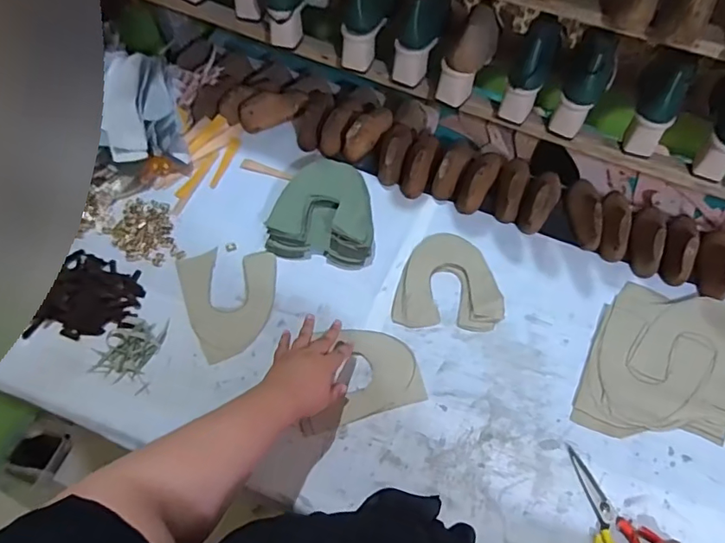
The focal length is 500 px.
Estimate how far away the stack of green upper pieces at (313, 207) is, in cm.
82.7
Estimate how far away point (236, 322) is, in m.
0.792
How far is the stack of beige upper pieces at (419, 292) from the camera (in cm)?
80.3
